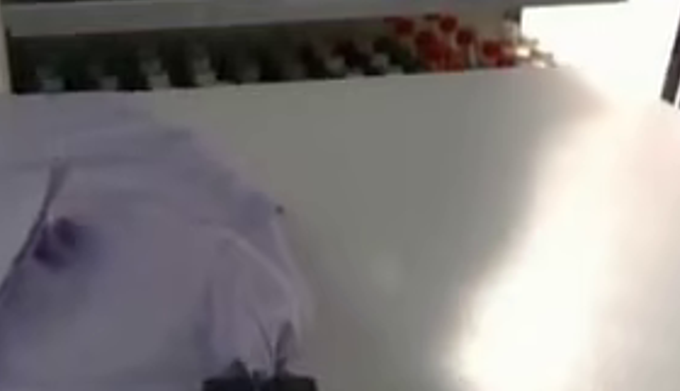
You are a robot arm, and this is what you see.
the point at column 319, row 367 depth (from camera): 0.280 m
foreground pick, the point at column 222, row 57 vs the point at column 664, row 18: the point at column 222, row 57
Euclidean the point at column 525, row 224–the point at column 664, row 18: 1.600 m
